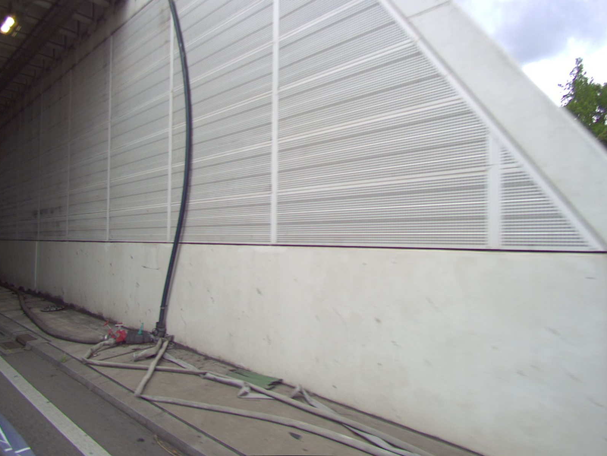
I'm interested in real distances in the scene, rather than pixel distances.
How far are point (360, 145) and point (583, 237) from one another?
5.21 feet

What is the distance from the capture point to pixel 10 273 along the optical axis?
10.4 metres

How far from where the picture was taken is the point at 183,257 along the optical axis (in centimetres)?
476

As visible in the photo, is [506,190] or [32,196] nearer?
[506,190]

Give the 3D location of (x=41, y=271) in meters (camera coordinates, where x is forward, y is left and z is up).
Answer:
(8.61, 6.09, -0.98)

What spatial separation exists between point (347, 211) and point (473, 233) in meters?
1.00

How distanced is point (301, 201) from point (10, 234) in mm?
10841

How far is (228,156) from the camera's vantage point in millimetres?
4168

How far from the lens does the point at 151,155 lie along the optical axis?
5280 millimetres

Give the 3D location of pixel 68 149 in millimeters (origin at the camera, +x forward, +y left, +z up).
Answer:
(7526, 4757, 1549)

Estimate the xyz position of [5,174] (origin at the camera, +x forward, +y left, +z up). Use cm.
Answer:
(1106, 890, 155)

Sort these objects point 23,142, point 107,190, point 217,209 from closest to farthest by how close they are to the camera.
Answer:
point 217,209 → point 107,190 → point 23,142

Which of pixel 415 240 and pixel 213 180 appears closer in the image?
pixel 415 240

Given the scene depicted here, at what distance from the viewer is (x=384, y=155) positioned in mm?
2941

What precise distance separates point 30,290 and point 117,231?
4.87m

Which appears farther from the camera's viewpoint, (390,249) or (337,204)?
(337,204)

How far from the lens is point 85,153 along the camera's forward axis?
694 centimetres

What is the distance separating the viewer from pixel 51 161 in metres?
8.30

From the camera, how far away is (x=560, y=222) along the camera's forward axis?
2.22 m

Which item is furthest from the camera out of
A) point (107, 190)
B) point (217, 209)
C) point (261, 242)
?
point (107, 190)

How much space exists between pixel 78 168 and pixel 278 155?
17.9ft

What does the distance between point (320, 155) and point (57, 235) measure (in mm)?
7126

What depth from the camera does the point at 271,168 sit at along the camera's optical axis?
375 cm
